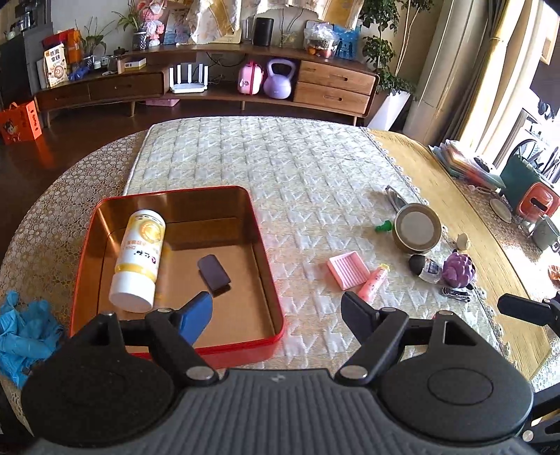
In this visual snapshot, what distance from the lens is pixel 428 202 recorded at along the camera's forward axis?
0.458 meters

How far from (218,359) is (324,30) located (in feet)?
5.795

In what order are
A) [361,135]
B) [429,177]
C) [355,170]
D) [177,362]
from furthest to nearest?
[361,135] → [429,177] → [355,170] → [177,362]

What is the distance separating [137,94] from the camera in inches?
53.51

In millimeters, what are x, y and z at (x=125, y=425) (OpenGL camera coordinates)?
(-31, -40, -36)

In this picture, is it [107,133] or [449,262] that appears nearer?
[449,262]

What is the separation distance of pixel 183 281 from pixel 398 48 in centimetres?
194.4

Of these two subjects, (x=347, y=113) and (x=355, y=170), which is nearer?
(x=355, y=170)

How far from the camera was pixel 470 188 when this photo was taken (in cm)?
54.8

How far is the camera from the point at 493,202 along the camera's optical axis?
51.6 cm

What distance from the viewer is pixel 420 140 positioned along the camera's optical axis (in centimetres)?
165.9

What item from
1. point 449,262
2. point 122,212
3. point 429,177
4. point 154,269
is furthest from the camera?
point 429,177

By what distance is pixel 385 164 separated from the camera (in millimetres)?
519

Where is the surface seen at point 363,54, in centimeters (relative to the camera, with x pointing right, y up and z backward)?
(61.7, 128.2, -148.3)

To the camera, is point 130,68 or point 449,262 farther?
point 130,68

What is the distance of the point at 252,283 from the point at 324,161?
29.8cm

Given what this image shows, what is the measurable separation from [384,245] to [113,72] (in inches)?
72.27

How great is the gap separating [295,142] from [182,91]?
4.479 feet

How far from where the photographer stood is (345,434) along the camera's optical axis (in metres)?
0.040

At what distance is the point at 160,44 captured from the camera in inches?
52.69

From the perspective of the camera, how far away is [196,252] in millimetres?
299

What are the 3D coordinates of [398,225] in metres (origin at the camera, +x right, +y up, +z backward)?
(0.178, 0.012, -0.355)

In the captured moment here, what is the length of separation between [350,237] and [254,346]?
0.225 meters
